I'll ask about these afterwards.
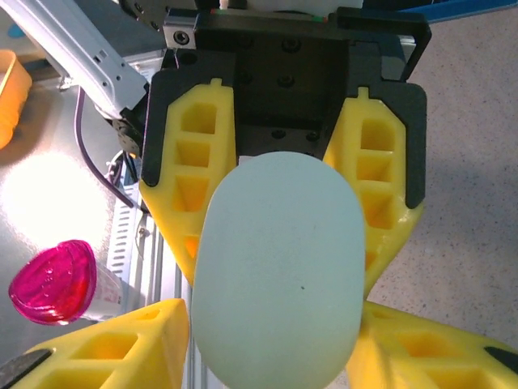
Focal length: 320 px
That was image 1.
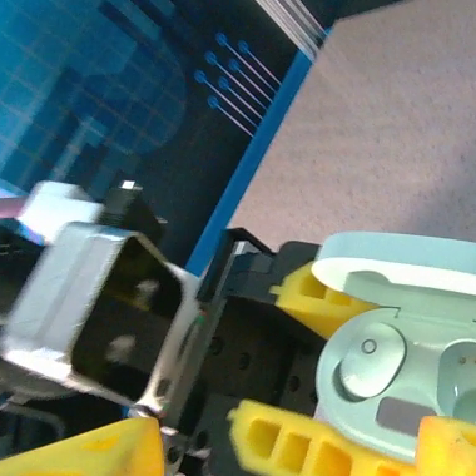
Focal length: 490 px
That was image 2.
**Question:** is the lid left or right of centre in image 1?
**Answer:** left

